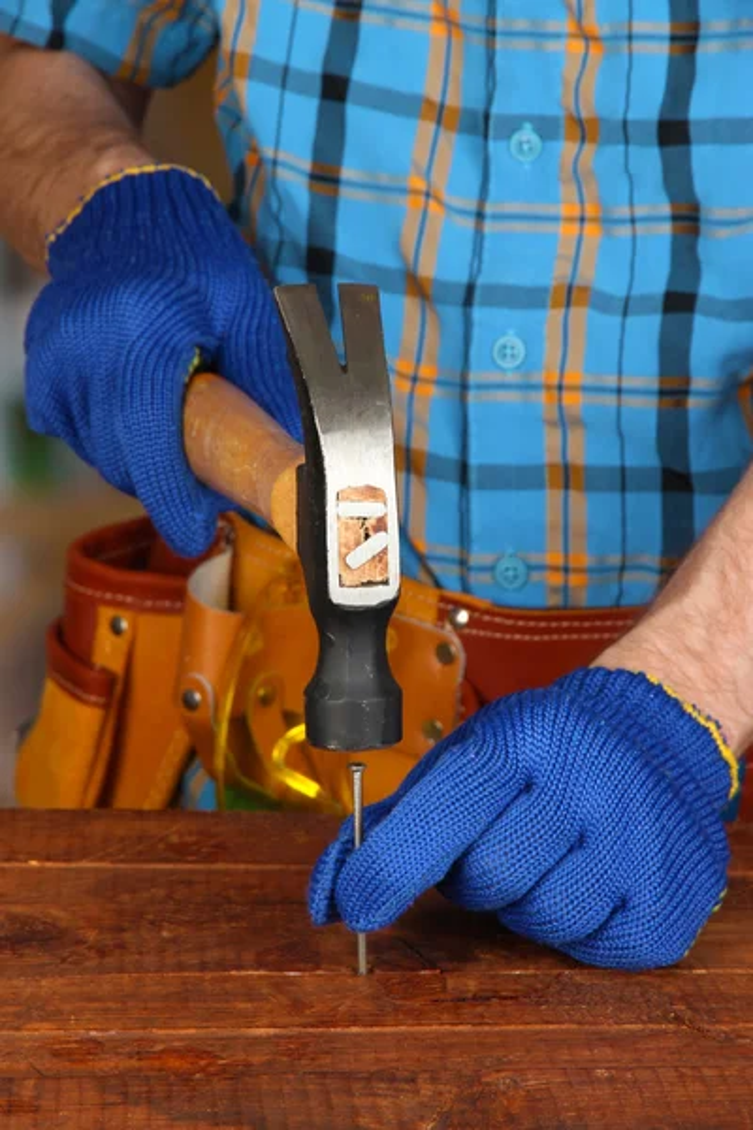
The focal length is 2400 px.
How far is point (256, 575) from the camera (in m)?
0.924
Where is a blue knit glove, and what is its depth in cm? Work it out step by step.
Pixel: (554, 823)
Opposite edges: (317, 865), (735, 786)
Size in pixels = √((735 - 317)² + (865 - 786)²) = 425 px
True size ≈ 12.0 cm
Depth = focal length · true size / size in pixels = 2400 · 12.0 / 425 = 67.8 cm
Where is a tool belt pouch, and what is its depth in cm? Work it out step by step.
Pixel: (208, 677)
Opposite edges: (46, 680), (460, 677)
Size in pixels = √((460 - 46)² + (680 - 677)²) = 414 px
True size ≈ 16.1 cm
Depth = focal length · true size / size in pixels = 2400 · 16.1 / 414 = 93.3 cm
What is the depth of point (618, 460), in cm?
87.5
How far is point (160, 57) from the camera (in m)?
0.952
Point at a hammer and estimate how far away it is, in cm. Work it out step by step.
Pixel: (322, 503)
Opposite edges: (288, 289), (364, 748)
Size in pixels = √((364 - 288)² + (748 - 289)²) = 465 px
True size ≈ 12.5 cm
Depth = focal length · true size / size in pixels = 2400 · 12.5 / 465 = 64.5 cm
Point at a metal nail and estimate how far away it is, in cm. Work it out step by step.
Pixel: (356, 844)
Opposite edges: (356, 761), (362, 976)
Size in pixels = √((362 - 356)² + (976 - 761)²) = 215 px
True size ≈ 6.1 cm
Depth = focal length · true size / size in pixels = 2400 · 6.1 / 215 = 68.1 cm
